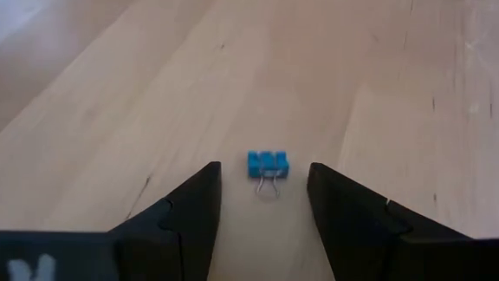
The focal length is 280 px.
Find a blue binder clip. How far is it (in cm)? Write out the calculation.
Location: (267, 163)
Endpoints: (249, 174), (288, 174)
Span in pixels = 288 - 249 = 39 px
Real span: about 1.5 cm
Depth = focal length * real span / span in pixels = 280 * 1.5 / 39 = 10.8 cm
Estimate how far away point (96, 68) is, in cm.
14.4
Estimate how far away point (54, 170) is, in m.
0.11
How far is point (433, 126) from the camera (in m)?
0.12
